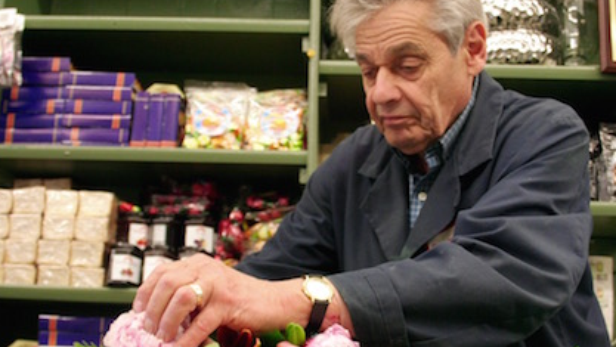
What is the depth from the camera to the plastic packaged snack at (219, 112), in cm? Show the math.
Edges: (184, 91), (255, 91)
True size across the view ~ 22.3 cm
Size in pixels = 255 - 184 = 71 px
Focal length ~ 710 px
Depth = focal length * true size / size in pixels = 710 * 22.3 / 71 = 223.0 cm
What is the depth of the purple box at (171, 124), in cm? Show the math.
Edges: (174, 94), (170, 146)
True size across the view ~ 16.2 cm
Size in pixels = sqrt((174 - 170)**2 + (146 - 94)**2) = 52 px
Depth = focal length * true size / size in pixels = 710 * 16.2 / 52 = 221.2 cm
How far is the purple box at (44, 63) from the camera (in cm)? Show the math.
Edges: (21, 64), (72, 64)
True size across the view ~ 16.4 cm
Size in pixels = 72 - 21 = 51 px
Depth = focal length * true size / size in pixels = 710 * 16.4 / 51 = 228.3 cm
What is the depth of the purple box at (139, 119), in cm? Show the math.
Edges: (143, 91), (137, 146)
True size across the view ~ 17.1 cm
Size in pixels = sqrt((143 - 137)**2 + (146 - 91)**2) = 55 px
Depth = focal length * true size / size in pixels = 710 * 17.1 / 55 = 220.7 cm
